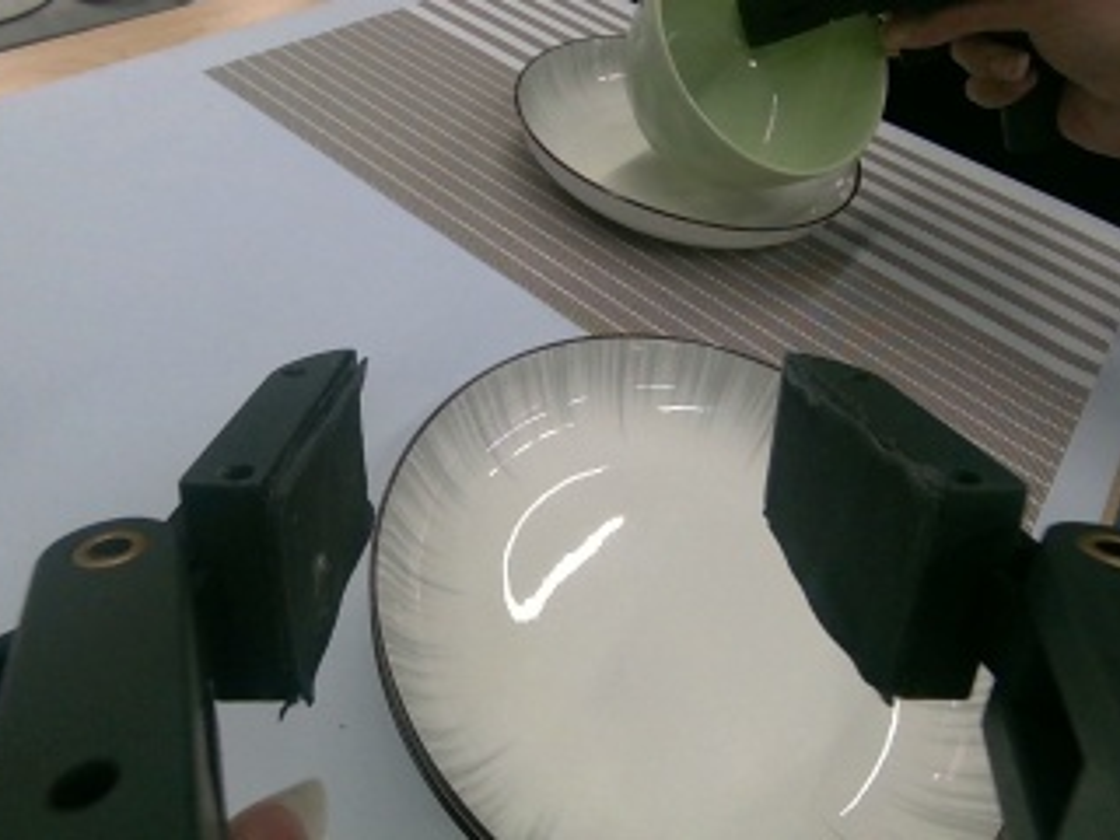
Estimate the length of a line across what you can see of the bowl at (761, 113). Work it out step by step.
Actual size: about 11.3 cm
Opposite edges: (628, 92), (883, 92)
Apparent size = 883 - 628 = 255 px
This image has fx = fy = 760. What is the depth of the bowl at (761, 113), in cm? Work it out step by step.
Distance = focal length * actual size / apparent size = 760 * 11.3 / 255 = 33.7 cm
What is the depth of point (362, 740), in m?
0.206
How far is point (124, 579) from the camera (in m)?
0.068
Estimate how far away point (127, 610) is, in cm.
6.4
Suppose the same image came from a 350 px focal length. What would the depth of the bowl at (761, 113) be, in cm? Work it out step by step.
Distance = focal length * actual size / apparent size = 350 * 11.3 / 255 = 15.5 cm
